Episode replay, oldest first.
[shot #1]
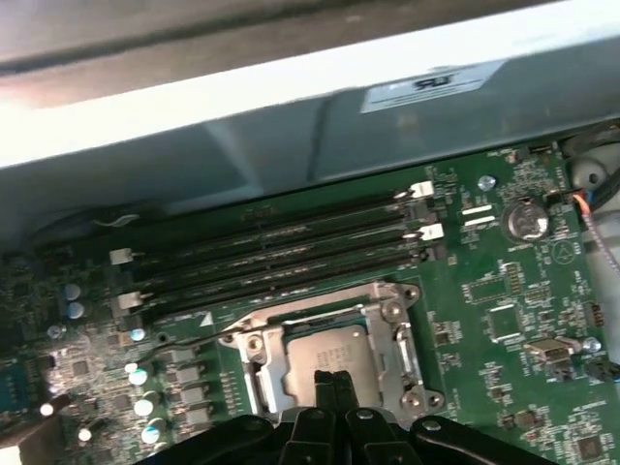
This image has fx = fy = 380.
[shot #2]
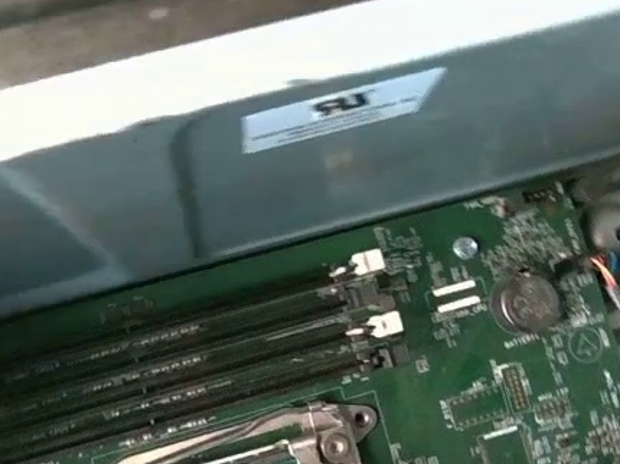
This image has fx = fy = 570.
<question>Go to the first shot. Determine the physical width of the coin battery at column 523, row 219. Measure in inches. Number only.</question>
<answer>0.9</answer>
